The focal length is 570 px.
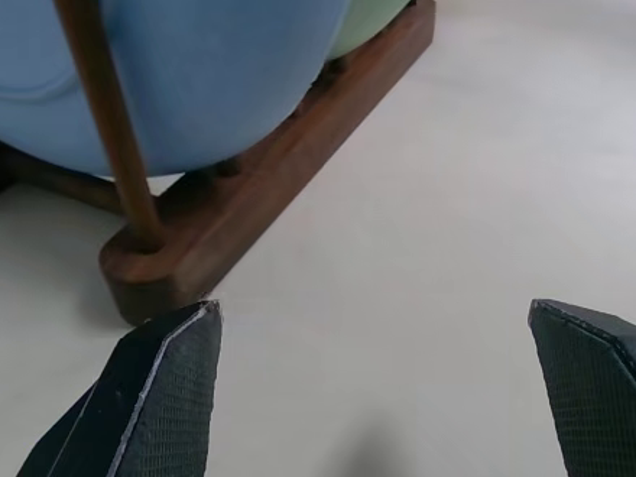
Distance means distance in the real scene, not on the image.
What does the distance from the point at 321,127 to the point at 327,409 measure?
0.103 metres

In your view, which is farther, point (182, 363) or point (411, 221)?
point (411, 221)

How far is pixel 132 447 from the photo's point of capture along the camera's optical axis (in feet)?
0.203

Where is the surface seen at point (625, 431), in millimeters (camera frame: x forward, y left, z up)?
(69, -39, -24)

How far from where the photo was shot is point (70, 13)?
10.5 cm

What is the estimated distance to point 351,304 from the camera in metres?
0.166

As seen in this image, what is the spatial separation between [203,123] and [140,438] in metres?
0.092

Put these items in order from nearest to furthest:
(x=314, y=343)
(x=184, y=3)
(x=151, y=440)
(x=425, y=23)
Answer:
1. (x=151, y=440)
2. (x=184, y=3)
3. (x=314, y=343)
4. (x=425, y=23)

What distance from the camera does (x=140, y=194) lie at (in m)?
0.139

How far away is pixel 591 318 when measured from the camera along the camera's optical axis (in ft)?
0.282

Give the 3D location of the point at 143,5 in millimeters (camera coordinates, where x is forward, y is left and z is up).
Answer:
(112, 33, 45)

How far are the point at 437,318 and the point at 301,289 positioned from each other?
0.134 ft

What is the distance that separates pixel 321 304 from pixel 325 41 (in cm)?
7.2

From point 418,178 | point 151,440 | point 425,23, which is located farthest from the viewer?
point 425,23

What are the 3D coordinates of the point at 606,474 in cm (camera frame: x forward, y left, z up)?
(7.4, -3.9, -3.2)

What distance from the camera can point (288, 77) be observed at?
136 mm

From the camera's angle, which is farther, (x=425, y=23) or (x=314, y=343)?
(x=425, y=23)

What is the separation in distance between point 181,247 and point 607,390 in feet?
0.358

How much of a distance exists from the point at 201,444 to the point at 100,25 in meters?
0.079

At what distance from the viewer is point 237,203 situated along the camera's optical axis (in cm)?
16.7

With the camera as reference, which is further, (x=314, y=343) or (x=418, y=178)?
(x=418, y=178)

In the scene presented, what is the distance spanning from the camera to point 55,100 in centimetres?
14.4

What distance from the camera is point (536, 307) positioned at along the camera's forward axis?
0.339 feet
